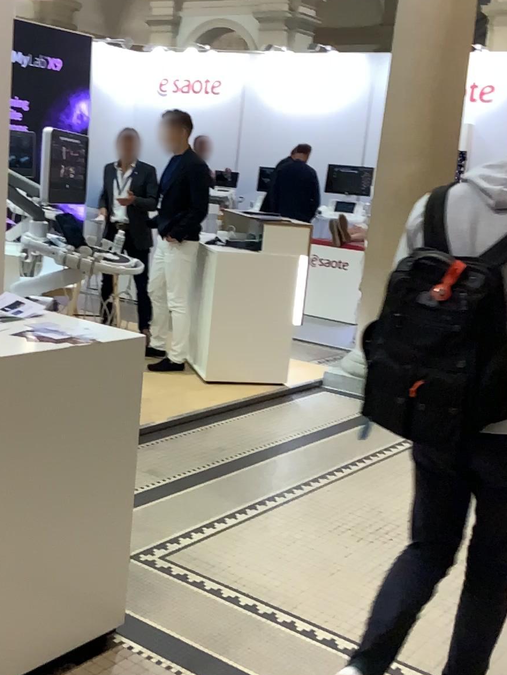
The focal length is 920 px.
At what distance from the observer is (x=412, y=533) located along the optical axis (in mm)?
2525

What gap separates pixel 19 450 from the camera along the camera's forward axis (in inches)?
97.5

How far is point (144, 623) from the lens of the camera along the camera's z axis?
3.04 m

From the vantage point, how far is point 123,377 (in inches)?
109

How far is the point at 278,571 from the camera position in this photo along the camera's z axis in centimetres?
355

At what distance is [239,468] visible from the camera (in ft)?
15.2

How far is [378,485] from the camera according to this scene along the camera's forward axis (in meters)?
4.55

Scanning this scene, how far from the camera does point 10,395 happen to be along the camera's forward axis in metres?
2.41

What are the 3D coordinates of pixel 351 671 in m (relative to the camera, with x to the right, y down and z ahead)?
(0.26, 0.89, 2.45)

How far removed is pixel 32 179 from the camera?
4578 mm
